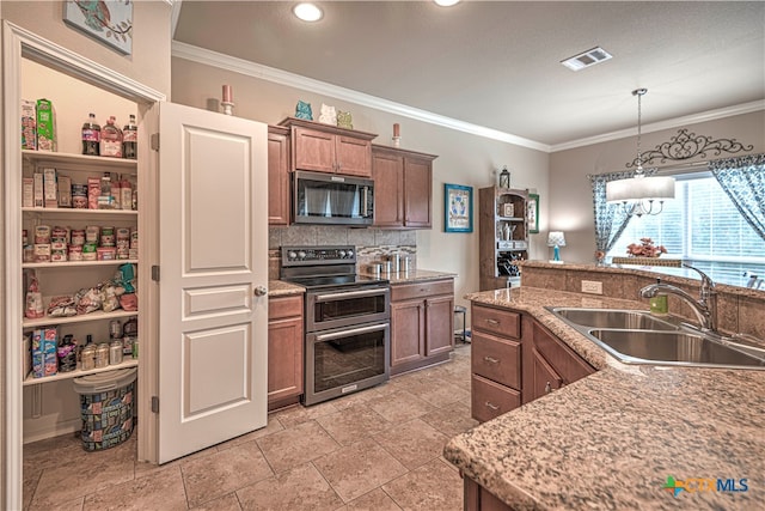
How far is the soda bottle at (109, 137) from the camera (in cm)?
231.6
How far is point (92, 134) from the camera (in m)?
2.283
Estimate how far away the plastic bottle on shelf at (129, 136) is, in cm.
237.7
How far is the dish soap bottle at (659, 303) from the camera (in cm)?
173.5
